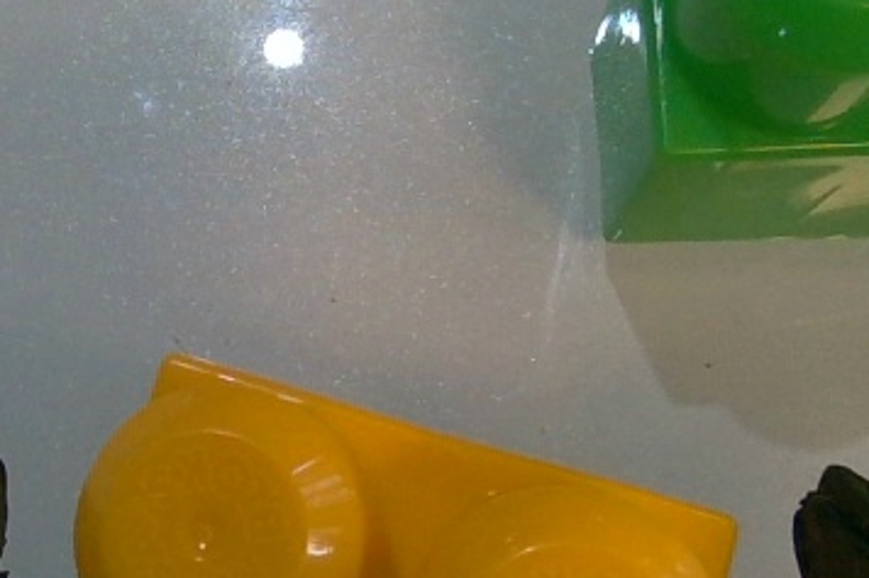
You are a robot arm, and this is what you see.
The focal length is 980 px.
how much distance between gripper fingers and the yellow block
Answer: 11 mm
